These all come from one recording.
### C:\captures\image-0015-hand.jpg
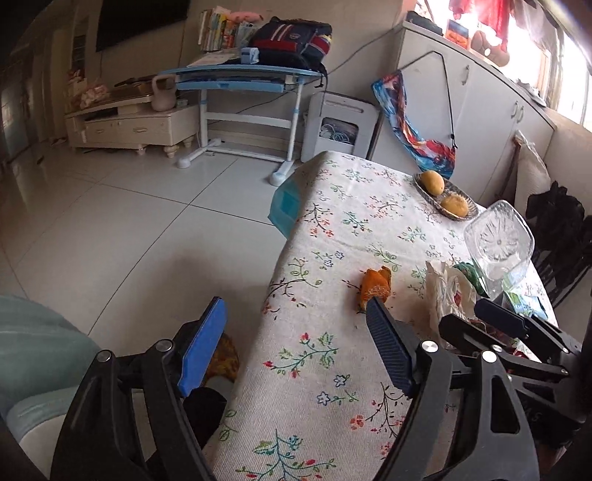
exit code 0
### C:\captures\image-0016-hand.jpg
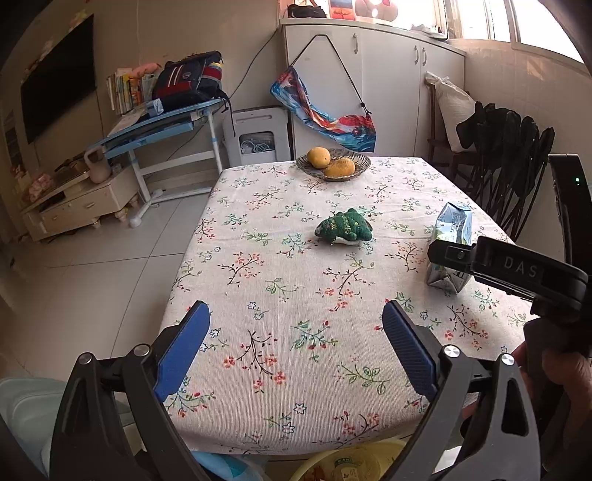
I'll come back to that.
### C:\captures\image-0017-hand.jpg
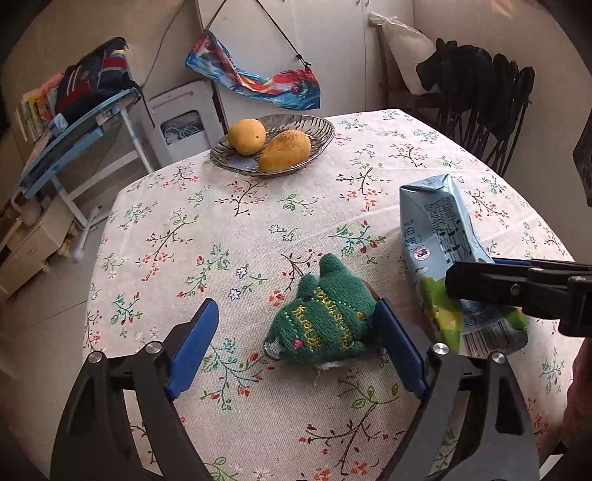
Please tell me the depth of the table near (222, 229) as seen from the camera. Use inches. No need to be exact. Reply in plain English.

The table near (222, 229) has a depth from the camera of 7 in.

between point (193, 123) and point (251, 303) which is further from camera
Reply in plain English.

Of point (193, 123) and point (251, 303), the more remote from the camera is point (193, 123).

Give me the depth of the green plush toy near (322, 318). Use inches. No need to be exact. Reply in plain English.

The camera sees the green plush toy near (322, 318) at a depth of 4 in.

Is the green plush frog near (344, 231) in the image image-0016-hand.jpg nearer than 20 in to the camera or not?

yes

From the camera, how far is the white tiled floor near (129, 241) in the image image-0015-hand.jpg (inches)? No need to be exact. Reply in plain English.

The distance between the camera and the white tiled floor near (129, 241) in the image image-0015-hand.jpg comes out to 28 in.

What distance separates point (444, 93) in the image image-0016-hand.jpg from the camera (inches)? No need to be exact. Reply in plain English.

Point (444, 93) in the image image-0016-hand.jpg appears at a camera distance of 37 in.

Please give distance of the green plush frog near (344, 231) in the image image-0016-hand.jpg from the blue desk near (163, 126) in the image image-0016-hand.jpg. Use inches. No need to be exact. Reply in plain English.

From the green plush frog near (344, 231) in the image image-0016-hand.jpg to the blue desk near (163, 126) in the image image-0016-hand.jpg it is 41 in.

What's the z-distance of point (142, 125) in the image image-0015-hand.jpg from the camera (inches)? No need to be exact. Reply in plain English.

The distance between the camera and point (142, 125) in the image image-0015-hand.jpg comes out to 42 in.

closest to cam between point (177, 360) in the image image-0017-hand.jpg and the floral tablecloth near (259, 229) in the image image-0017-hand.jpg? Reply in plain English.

Comparing point (177, 360) in the image image-0017-hand.jpg with the floral tablecloth near (259, 229) in the image image-0017-hand.jpg, the nearer to the camera is point (177, 360) in the image image-0017-hand.jpg.

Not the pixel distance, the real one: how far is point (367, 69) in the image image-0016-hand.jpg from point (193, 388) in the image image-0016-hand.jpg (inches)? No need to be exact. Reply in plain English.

As the crow flies, point (367, 69) in the image image-0016-hand.jpg to point (193, 388) in the image image-0016-hand.jpg is 55 in.

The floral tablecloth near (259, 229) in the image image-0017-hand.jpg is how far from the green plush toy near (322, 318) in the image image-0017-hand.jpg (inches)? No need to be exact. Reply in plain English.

The estimated distance from the floral tablecloth near (259, 229) in the image image-0017-hand.jpg to the green plush toy near (322, 318) in the image image-0017-hand.jpg is 4 in.

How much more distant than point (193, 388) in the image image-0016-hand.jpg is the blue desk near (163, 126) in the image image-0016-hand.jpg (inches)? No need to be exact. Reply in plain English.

The camera's distance to the blue desk near (163, 126) in the image image-0016-hand.jpg is greater than its distance to point (193, 388) in the image image-0016-hand.jpg by 28 in.

